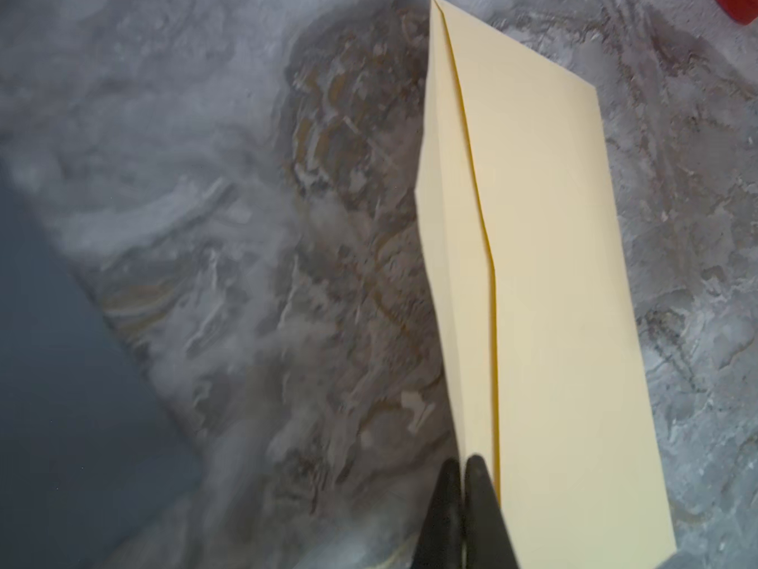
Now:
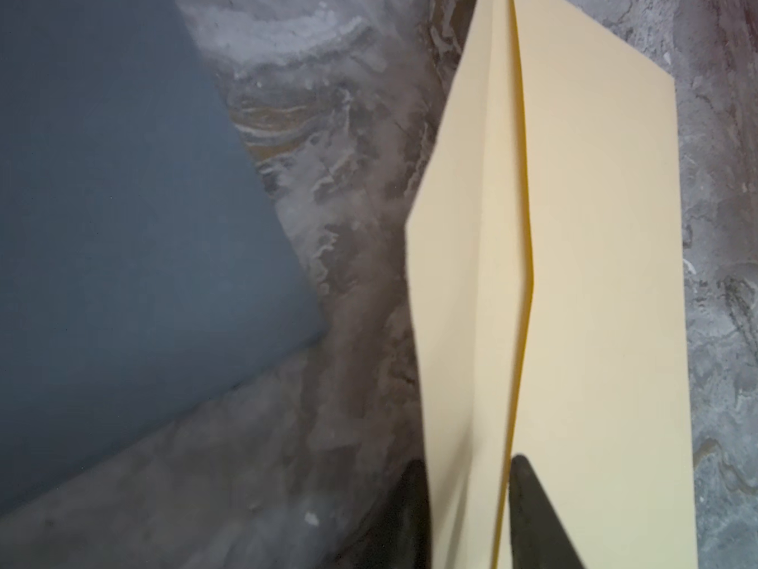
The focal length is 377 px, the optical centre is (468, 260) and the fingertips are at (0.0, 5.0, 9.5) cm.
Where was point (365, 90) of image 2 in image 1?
[230, 244]
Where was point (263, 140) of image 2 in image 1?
[132, 317]
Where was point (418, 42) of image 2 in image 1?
[282, 183]
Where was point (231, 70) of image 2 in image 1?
[98, 264]
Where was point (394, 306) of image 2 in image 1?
[274, 432]
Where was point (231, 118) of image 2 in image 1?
[99, 307]
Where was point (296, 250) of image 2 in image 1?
[171, 407]
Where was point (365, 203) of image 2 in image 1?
[238, 346]
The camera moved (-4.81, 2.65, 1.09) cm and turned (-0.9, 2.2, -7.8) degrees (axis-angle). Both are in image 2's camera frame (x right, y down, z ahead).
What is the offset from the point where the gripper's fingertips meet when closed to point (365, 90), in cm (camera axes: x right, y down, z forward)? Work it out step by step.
Same point in image 1: (230, 244)
Lens distortion: small
With the camera's turn undone = (230, 244) rotated by (0.9, -2.2, 7.8) degrees = (214, 204)
Shift in x = 214 - 365 = -151 px
Pixels from centre = 214 - 468 = -254 px
Depth = (focal length × move right - pixels from centre × move ahead) / shift = (377 × (-4.81) - (-254) × 1.09) / (-151) = (-1813.37 - (-276.86)) / (-151) = -1536.51 / (-151) = 10.2 cm
Right of the camera ≈ -2.8 cm
Down from the camera ≈ -4.3 cm
From the fingertips = (right, down, depth) - fingertips = (-2.8, -4.3, 10.2) - (0.0, 5.0, 9.5) = (-2.8, -9.3, 0.7) cm
Is that point where the fingertips would close? no
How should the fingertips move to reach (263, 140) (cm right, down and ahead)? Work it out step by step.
Same point in image 1: (132, 317)
Lens distortion: small
With the camera's turn undone = (132, 317) rotated by (0.9, -2.2, 7.8) degrees = (101, 264)
Shift in x = 101 - 263 = -162 px
Pixels from centre = 101 - 468 = -367 px
Depth = (focal length × move right - pixels from centre × move ahead) / shift = (377 × (-4.81) - (-367) × 1.09) / (-162) = (-1813.37 - (-400.03)) / (-162) = -1413.34 / (-162) = 8.7 cm
Right of the camera ≈ -4.7 cm
Down from the camera ≈ -2.6 cm
From the fingertips = (right, down, depth) - fingertips = (-4.7, -2.6, 8.7) - (0.0, 5.0, 9.5) = (-4.7, -7.6, -0.8) cm
Is that point where the fingertips would close? no
